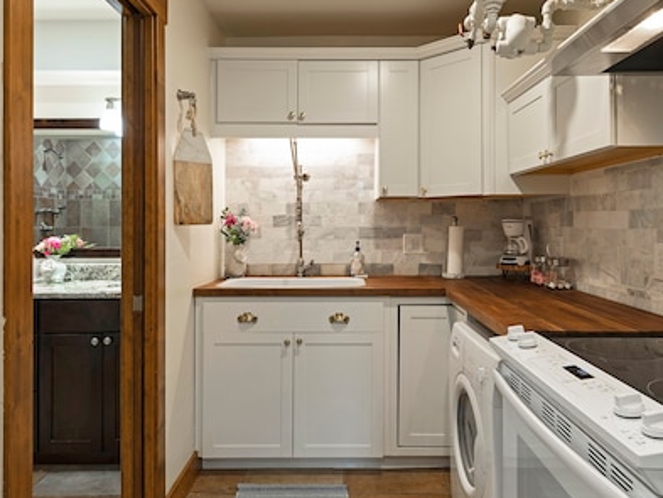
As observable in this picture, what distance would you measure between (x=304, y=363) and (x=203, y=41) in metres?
1.80

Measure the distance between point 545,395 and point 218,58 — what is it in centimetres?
248

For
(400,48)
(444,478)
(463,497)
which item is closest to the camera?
(463,497)

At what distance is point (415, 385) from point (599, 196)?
127 centimetres

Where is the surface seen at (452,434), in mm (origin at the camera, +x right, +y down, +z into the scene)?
(495, 746, 2015)

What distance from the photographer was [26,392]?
3.94ft

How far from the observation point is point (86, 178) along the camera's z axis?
10.5 ft

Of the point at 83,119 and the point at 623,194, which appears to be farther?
the point at 83,119

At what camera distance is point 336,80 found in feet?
9.25

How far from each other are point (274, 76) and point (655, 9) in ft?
7.00

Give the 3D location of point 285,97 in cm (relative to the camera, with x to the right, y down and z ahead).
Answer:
(-25, -87, 284)

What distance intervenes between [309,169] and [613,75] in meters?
1.90

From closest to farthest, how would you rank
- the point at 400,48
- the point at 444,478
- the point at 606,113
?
1. the point at 606,113
2. the point at 444,478
3. the point at 400,48

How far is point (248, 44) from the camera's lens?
3135 millimetres

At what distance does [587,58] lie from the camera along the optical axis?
1.40 m

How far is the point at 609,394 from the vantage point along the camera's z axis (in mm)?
1007

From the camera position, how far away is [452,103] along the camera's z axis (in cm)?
268

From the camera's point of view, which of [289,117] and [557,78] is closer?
[557,78]

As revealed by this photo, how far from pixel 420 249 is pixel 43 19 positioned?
8.55ft

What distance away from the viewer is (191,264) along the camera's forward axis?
2.55 metres

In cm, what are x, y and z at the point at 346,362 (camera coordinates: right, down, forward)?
(8, 57, 257)

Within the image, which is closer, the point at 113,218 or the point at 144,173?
the point at 144,173

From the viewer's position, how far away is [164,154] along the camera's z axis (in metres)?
2.14
